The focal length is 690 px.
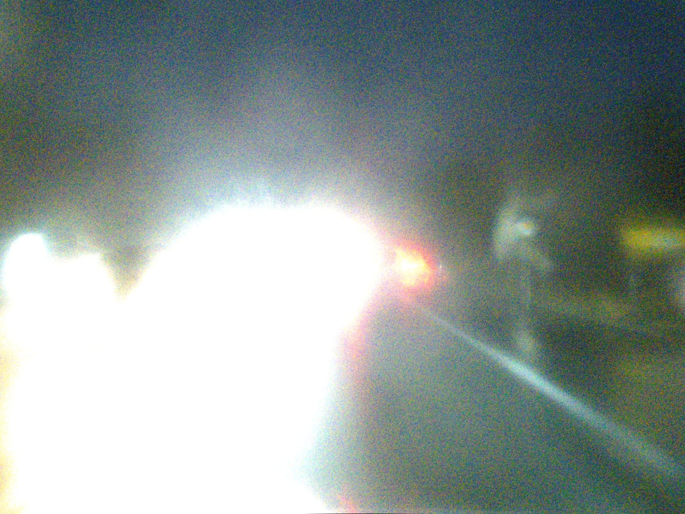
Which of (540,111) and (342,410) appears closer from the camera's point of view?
(342,410)

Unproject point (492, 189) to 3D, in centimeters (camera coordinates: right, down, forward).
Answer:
(591, -253, 2706)

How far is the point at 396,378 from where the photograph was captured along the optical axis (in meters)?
8.68

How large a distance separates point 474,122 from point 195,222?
17341 mm

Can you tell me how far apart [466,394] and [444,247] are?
47.4 meters

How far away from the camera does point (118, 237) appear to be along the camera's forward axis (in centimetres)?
1157

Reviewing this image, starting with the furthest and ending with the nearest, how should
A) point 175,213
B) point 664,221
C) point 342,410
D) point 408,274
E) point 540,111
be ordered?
point 408,274
point 540,111
point 664,221
point 175,213
point 342,410

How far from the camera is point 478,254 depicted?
27256 millimetres

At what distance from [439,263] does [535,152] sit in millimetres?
28411

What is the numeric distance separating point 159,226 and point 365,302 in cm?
1385

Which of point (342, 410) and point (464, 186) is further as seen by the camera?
point (464, 186)

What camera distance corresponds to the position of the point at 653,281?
1818 cm

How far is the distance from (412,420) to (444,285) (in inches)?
1900

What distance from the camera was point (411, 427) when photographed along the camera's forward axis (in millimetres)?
6469

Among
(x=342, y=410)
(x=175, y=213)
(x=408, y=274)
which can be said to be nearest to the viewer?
(x=342, y=410)

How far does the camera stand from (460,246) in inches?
1074

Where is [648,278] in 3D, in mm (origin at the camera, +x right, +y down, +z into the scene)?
(8163, 552, 18257)

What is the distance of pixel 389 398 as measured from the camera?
24.6ft

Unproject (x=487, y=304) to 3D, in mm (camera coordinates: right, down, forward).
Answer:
(5707, 1794, 27053)

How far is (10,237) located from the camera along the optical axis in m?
22.9

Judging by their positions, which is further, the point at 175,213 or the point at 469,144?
the point at 469,144

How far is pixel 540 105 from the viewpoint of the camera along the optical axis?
26.3 m

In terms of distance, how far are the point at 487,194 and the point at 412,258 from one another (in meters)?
23.9
